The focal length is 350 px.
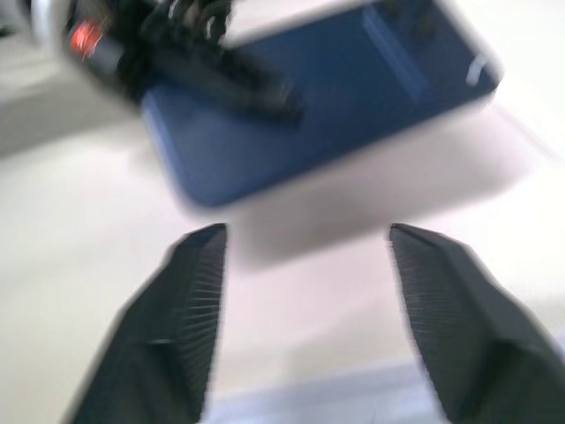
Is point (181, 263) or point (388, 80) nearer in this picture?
point (181, 263)

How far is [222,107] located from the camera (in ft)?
0.491

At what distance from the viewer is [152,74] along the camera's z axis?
15.3 cm

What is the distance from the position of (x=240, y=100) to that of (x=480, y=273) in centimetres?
10.9

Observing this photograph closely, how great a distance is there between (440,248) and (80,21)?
0.519ft

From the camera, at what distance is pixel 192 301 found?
6.7 cm

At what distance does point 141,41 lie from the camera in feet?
0.476

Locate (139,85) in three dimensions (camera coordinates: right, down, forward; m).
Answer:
(-0.061, -0.056, 0.152)

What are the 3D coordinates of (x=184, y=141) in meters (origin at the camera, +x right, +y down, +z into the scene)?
(-0.039, -0.029, 0.146)

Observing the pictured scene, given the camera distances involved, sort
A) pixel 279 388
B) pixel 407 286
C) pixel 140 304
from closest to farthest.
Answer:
1. pixel 140 304
2. pixel 407 286
3. pixel 279 388

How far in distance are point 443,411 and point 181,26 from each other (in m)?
0.164

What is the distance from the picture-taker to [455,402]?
0.224ft

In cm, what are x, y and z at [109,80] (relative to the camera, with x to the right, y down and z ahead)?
(-7.1, -5.6, 14.7)

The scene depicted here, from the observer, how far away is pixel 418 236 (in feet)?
0.283

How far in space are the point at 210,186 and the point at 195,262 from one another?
6.7cm

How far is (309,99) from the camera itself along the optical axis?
0.151 meters

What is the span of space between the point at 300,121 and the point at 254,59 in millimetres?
35

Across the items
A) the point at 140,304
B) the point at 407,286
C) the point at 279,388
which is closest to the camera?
the point at 140,304

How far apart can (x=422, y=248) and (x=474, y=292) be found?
1.9 centimetres

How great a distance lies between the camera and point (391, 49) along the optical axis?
0.161 metres

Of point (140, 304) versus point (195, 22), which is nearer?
point (140, 304)

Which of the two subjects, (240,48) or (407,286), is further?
(240,48)

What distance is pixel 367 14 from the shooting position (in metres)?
0.169
